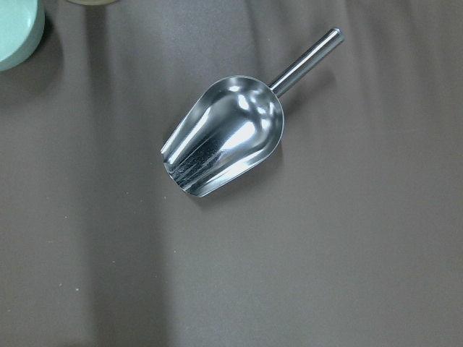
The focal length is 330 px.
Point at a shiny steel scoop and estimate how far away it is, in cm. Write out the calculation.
Location: (230, 130)
Endpoints: (226, 77), (282, 129)
Span in pixels = √((282 - 226)² + (129 - 77)²) = 76 px
True span ≈ 8.0 cm
Depth = focal length · true span / span in pixels = 330 · 8.0 / 76 = 34.7 cm
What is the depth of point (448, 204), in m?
0.39
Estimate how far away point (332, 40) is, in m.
0.34
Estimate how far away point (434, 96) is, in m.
0.40
